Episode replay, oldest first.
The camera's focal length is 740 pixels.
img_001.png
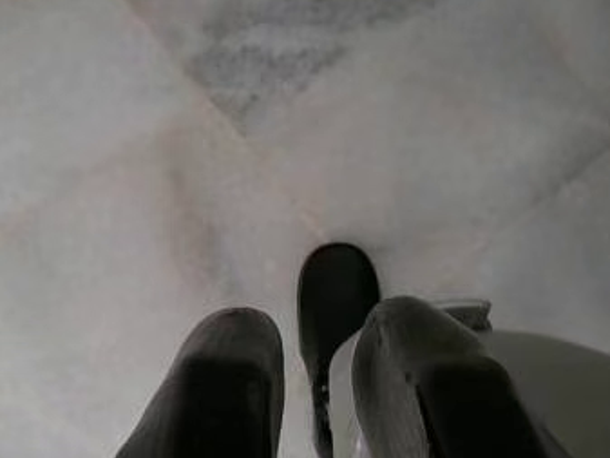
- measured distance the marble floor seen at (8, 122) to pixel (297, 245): 28.7 cm
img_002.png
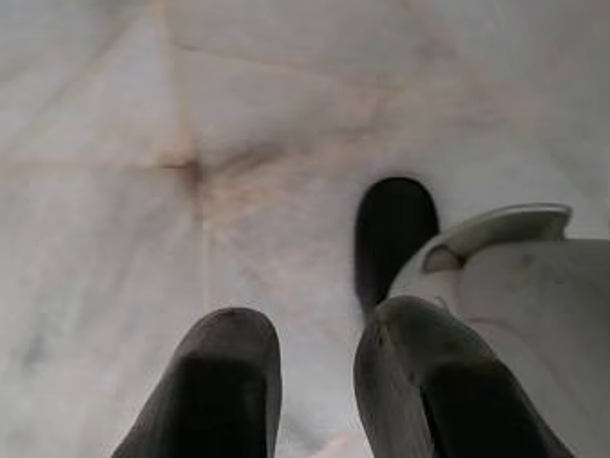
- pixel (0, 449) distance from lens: 67.7 cm
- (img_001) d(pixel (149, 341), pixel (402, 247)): 24.4 cm
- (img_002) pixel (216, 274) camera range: 65.1 cm
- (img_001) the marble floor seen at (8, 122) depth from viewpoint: 66.6 cm
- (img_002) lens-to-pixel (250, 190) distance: 64.4 cm
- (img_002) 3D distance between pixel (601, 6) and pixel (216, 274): 39.0 cm
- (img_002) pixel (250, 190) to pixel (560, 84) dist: 27.2 cm
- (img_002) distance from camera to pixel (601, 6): 62.4 cm
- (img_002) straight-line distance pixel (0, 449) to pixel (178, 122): 35.5 cm
